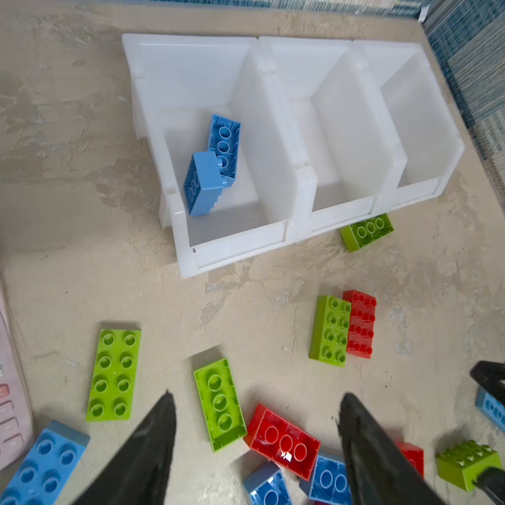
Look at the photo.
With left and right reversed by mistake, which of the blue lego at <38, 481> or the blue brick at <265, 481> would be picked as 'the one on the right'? the blue lego
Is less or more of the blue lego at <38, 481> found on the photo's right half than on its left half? less
